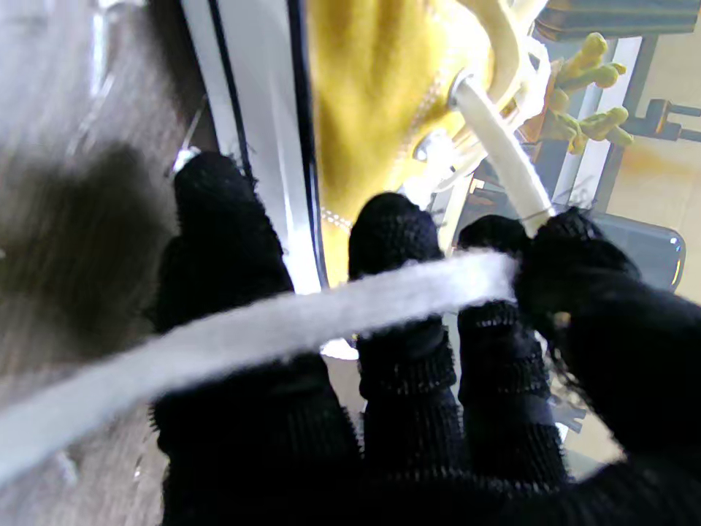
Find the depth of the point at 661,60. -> 454 mm
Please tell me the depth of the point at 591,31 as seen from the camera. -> 480 mm
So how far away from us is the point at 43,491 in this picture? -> 97 mm
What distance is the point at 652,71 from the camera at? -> 457 mm
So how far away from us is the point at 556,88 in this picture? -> 493 mm
